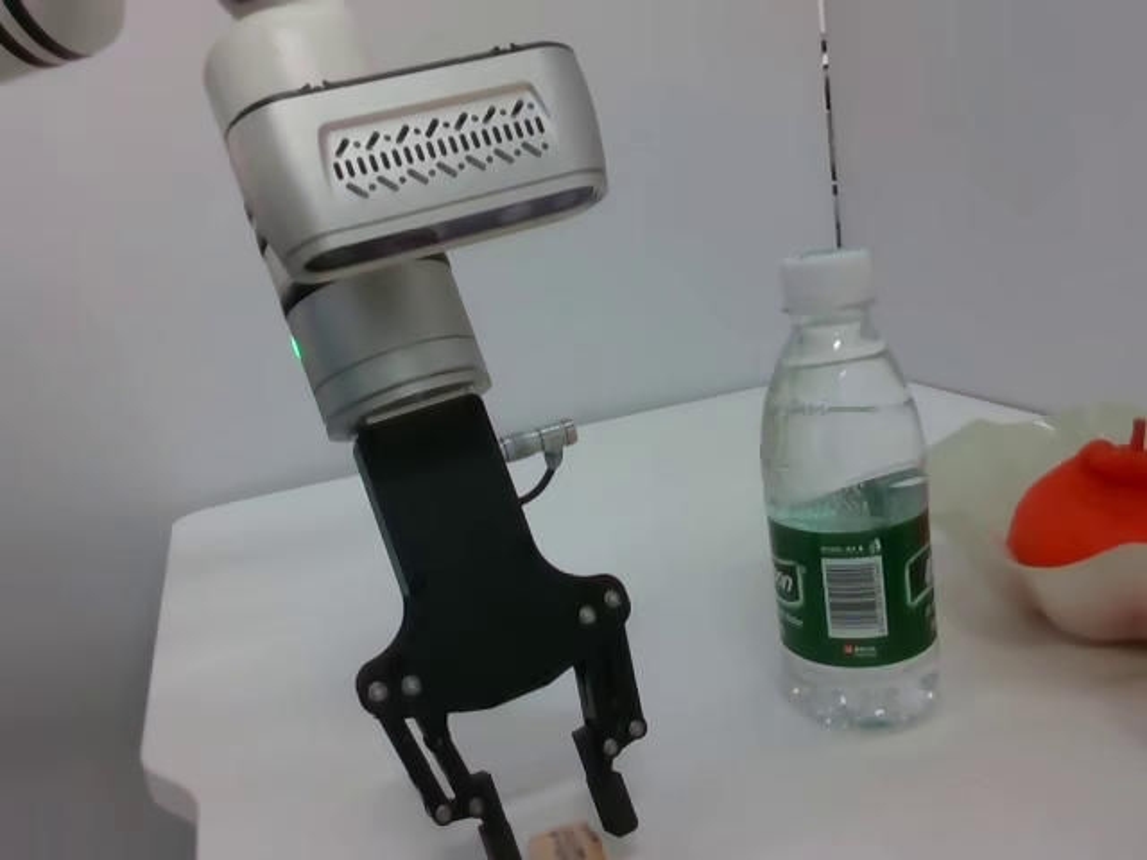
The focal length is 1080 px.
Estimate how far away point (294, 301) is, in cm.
32.3
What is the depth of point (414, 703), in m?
0.31
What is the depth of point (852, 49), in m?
0.89
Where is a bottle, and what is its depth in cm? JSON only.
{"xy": [848, 520], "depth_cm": 39.0}
